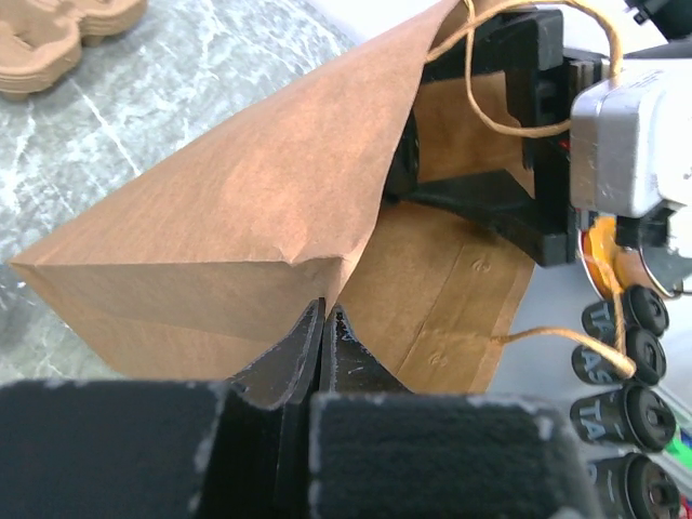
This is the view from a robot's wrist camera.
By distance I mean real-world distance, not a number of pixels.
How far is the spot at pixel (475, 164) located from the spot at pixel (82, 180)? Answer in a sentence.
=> The real-world distance between the spot at pixel (475, 164) and the spot at pixel (82, 180) is approximately 14.4 in.
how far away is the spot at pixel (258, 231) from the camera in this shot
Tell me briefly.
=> The depth of the spot at pixel (258, 231) is 6.6 in.
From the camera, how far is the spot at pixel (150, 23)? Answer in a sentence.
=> By my estimate, the spot at pixel (150, 23) is 20.2 in from the camera.
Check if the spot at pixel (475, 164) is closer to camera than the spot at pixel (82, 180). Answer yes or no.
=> yes
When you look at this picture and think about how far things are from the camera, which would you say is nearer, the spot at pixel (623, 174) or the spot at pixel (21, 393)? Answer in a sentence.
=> From the camera's viewpoint, the closer of the spot at pixel (623, 174) and the spot at pixel (21, 393) is the spot at pixel (21, 393).
